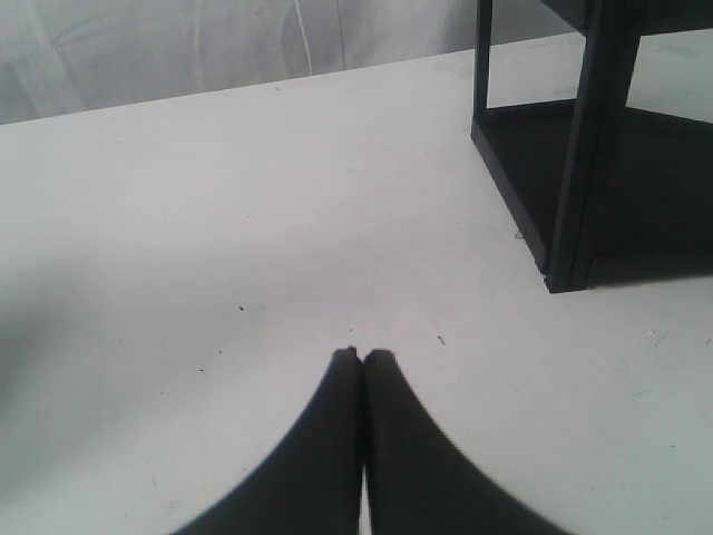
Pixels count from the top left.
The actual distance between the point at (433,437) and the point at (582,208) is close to 26 cm.
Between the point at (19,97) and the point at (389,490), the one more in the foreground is the point at (389,490).
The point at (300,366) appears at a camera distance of 32 cm.
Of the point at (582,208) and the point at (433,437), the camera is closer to the point at (433,437).
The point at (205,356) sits 33 cm from the camera.
